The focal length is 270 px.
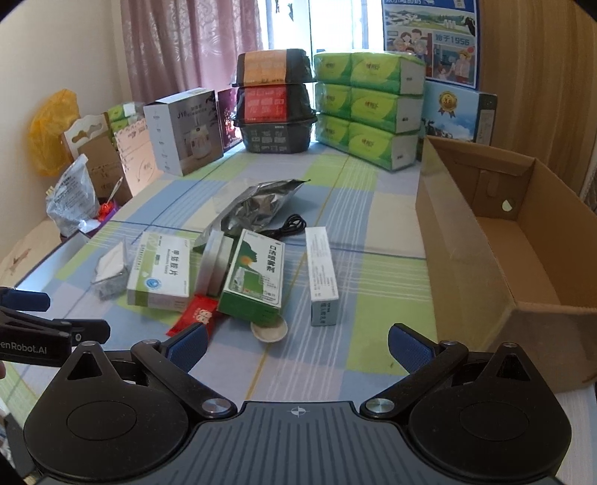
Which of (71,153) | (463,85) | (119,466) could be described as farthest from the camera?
(71,153)

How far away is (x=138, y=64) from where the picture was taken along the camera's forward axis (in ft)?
4.43

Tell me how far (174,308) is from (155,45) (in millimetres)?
1914

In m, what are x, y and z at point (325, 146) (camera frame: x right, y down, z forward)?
(0.071, -0.292, 0.687)

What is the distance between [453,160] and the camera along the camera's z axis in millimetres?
366

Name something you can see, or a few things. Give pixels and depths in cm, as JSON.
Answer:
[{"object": "open brown cardboard box", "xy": [514, 238], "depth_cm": 36.1}]

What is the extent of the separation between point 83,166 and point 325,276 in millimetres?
1201

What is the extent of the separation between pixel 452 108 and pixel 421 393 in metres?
0.60

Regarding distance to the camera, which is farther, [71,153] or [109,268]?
[71,153]

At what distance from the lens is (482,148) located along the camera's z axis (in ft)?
1.10

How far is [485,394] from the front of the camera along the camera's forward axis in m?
0.05

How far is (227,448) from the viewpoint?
0.04 meters

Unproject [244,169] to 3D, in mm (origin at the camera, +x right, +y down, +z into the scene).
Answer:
(-119, -201, 601)

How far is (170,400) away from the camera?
2.16 inches

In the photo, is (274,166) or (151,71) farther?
(151,71)

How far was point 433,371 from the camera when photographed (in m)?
0.07

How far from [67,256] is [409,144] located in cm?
111.4

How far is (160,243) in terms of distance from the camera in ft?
1.11
